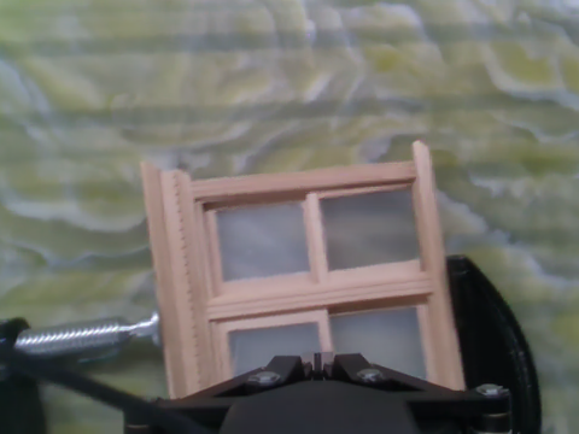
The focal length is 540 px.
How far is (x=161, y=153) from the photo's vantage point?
11.90 inches

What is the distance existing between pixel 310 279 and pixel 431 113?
11.4 cm

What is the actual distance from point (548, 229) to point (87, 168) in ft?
0.836

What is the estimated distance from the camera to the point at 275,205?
0.293m

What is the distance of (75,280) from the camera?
301 millimetres

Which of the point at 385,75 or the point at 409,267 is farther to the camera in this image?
the point at 385,75

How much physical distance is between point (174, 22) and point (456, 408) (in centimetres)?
26.0

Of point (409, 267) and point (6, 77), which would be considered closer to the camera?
point (409, 267)

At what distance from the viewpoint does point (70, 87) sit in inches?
12.00

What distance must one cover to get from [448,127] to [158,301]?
7.09 inches

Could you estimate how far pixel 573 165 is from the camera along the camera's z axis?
0.296m

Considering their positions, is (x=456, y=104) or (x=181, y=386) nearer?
(x=181, y=386)

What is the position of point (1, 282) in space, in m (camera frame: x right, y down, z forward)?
(-0.152, 0.035, 0.302)

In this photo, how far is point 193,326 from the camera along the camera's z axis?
0.915 ft

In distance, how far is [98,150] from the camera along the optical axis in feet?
0.995

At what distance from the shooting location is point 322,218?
29.2 cm

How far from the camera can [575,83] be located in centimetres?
29.7

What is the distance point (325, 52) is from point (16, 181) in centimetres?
18.0

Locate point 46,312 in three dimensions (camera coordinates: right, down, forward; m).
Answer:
(-0.128, 0.051, 0.301)

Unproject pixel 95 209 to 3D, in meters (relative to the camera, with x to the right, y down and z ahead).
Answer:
(-0.104, -0.004, 0.302)

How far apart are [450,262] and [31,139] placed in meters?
0.231
